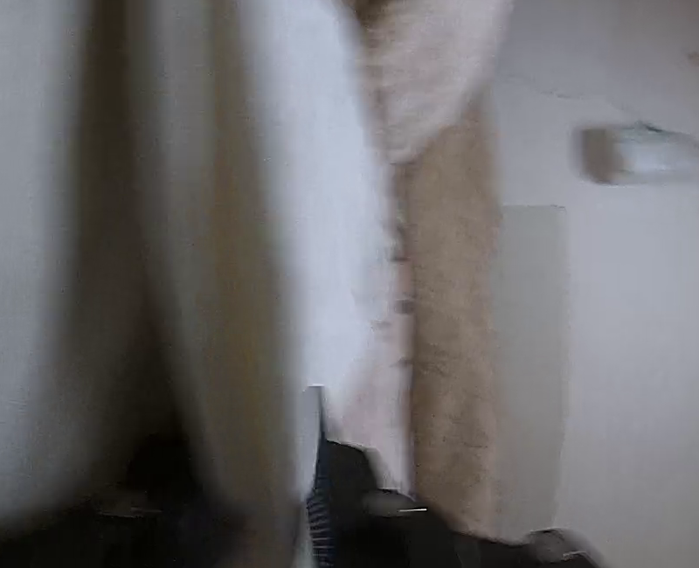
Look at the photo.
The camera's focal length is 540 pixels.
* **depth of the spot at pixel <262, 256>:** 7.7 cm
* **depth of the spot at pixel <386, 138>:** 79.8 cm
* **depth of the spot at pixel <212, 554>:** 7.4 cm
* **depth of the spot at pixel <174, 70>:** 7.3 cm
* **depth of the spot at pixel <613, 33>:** 121.3 cm
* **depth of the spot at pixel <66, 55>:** 6.8 cm
